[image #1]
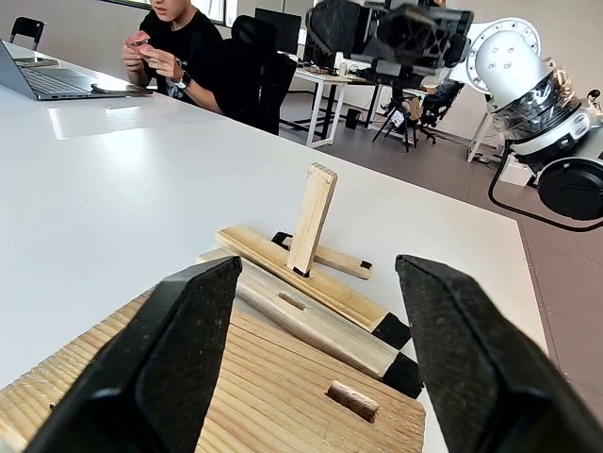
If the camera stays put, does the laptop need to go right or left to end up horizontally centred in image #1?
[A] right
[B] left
A
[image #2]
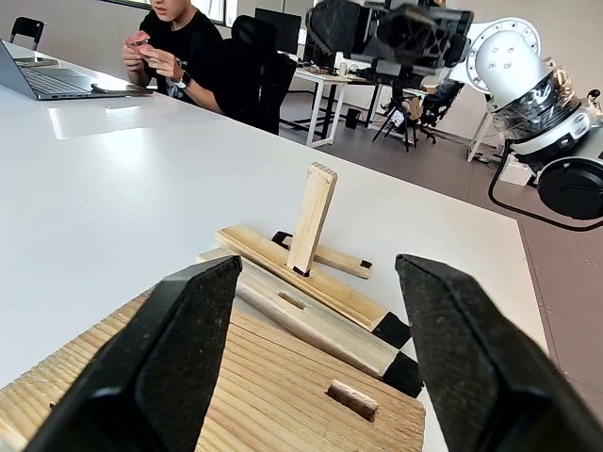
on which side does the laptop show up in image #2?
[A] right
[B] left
B
